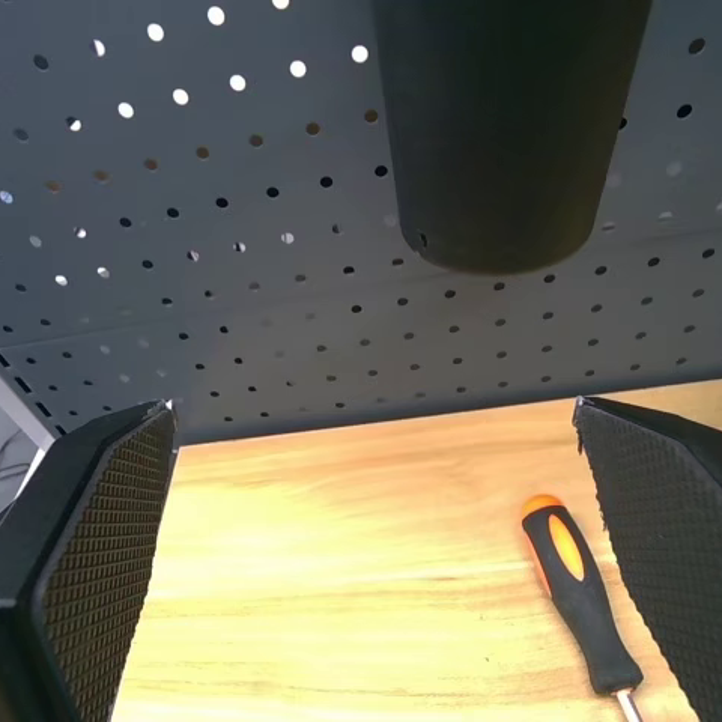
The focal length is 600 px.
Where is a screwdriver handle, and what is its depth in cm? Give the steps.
Location: (579, 596)
Endpoints: (534, 499), (625, 690)
Span in the image = √((625 − 534)² + (690 − 499)²) = 212 px
Physical span ≈ 8.8 cm
Depth = focal length × physical span / span in the image = 600 × 8.8 / 212 = 24.9 cm
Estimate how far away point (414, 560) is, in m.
0.298
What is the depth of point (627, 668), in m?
0.232
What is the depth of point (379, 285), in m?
0.310
